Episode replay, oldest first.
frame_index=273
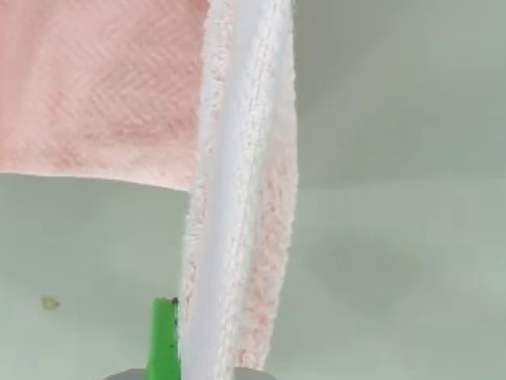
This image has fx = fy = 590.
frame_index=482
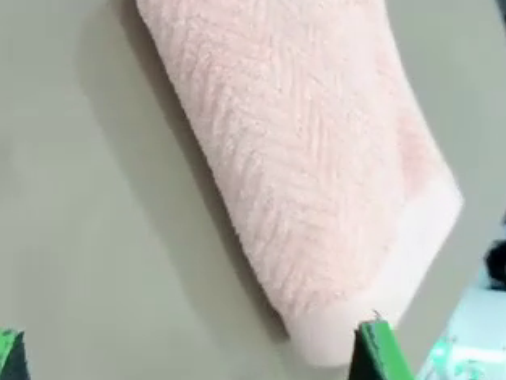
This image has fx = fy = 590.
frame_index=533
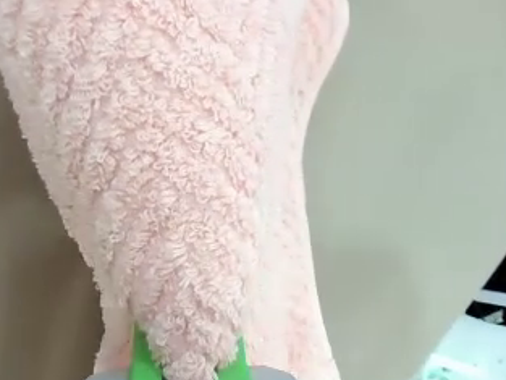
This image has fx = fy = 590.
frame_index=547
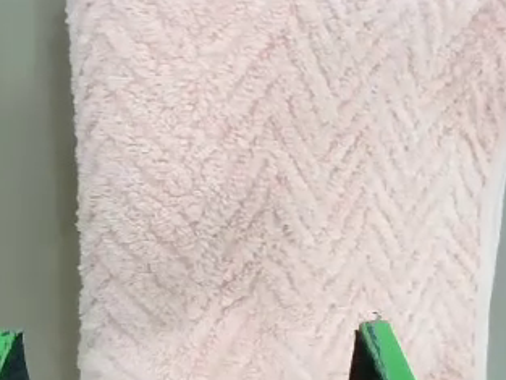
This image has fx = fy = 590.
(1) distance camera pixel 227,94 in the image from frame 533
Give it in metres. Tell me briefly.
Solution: 0.145m from the camera.
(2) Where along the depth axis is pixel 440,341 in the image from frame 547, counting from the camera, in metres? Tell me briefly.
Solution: Looks like 0.247m.
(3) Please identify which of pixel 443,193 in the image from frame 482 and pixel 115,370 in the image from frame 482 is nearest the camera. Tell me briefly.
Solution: That's pixel 115,370 in the image from frame 482.
